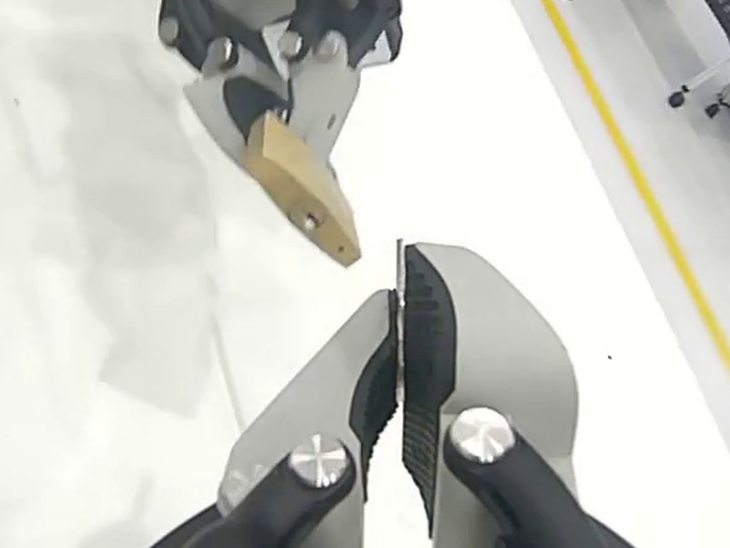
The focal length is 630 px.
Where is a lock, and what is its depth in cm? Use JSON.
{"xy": [305, 189], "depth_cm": 19.2}
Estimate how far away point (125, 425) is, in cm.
26.4
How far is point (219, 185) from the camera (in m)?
0.342
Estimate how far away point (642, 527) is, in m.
0.385
